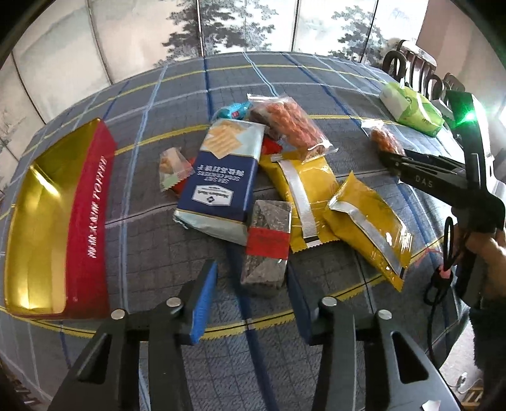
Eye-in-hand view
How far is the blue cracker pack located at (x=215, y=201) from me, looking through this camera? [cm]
Approximately 14.1 cm.
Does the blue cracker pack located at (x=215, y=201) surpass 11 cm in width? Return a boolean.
False
